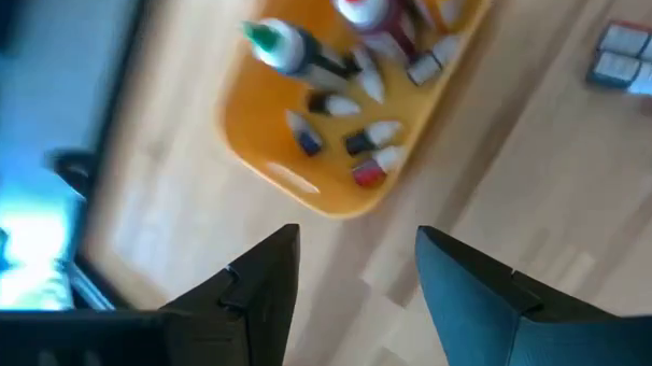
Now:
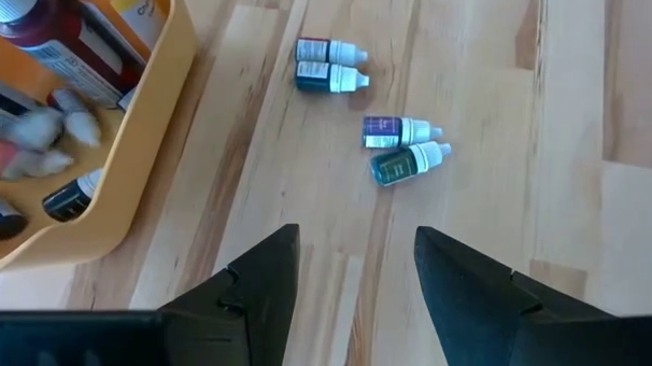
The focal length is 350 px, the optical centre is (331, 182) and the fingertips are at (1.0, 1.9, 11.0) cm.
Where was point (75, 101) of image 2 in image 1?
[369, 60]
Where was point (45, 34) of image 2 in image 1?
[381, 30]
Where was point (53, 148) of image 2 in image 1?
[346, 93]
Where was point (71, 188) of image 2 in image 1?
[360, 134]
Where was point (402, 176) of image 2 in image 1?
out of view
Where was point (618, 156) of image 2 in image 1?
out of view
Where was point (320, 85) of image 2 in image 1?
[616, 82]
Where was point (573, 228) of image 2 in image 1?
out of view
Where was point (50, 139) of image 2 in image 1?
[348, 91]
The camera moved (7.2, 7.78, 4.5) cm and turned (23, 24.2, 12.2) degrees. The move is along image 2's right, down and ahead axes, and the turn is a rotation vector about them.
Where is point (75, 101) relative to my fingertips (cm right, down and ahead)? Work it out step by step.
In image 1: (369, 60)
Lens distortion: small
Corrected for the turn = (369, 60) rotated by (-23, -24.2, -12.2) degrees = (206, 215)
Disparity in x = 206 - 75 = 131 px
Pixels from centre = 206 - 331 = -125 px
Depth = (focal length * move right - pixels from centre * move ahead) / disparity = (350 * 7.2 - (-125) * 4.5) / 131 = (2520 - (-562.5)) / 131 = 3082.5 / 131 = 23.5 cm
Right of the camera ≈ -17.4 cm
Down from the camera ≈ -5.5 cm
Offset = (right, down, depth) - fingertips = (-17.4, -5.5, 23.5) - (1.0, 1.9, 11.0) = (-18.4, -7.4, 12.5) cm
Between the fingers? no
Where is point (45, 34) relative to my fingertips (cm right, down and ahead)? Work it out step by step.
In image 1: (381, 30)
Lens distortion: small
Corrected for the turn = (381, 30) rotated by (-23, -24.2, -12.2) degrees = (214, 186)
Disparity in x = 214 - 45 = 169 px
Pixels from centre = 214 - 331 = -117 px
Depth = (focal length * move right - pixels from centre * move ahead) / disparity = (350 * 7.2 - (-117) * 4.5) / 169 = (2520 - (-526.5)) / 169 = 3046.5 / 169 = 18.0 cm
Right of the camera ≈ -14.9 cm
Down from the camera ≈ -7.7 cm
Offset = (right, down, depth) - fingertips = (-14.9, -7.7, 18.0) - (1.0, 1.9, 11.0) = (-15.9, -9.6, 7.0) cm
Between the fingers? no
